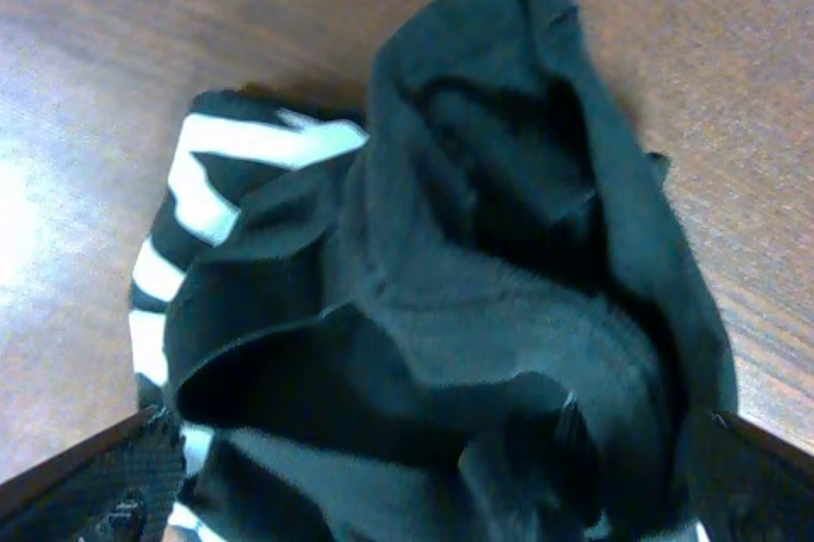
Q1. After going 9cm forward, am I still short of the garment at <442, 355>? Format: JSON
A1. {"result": false}

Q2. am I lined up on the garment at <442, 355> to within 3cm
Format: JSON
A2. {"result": true}

